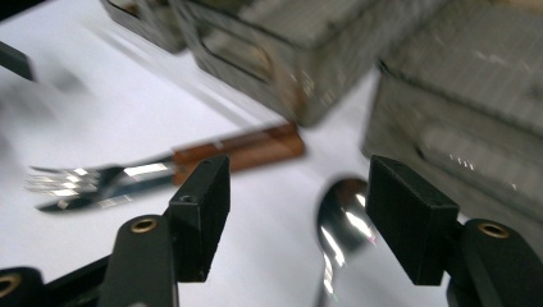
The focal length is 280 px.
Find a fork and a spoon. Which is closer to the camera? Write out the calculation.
Fork: pixel (103, 186), depth: about 21.0 cm
Spoon: pixel (346, 228), depth: about 17.1 cm
Compare the depths: 17.1 < 21.0
Closer: spoon
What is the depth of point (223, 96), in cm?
25.3
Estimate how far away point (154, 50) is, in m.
0.31
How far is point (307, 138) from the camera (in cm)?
21.5
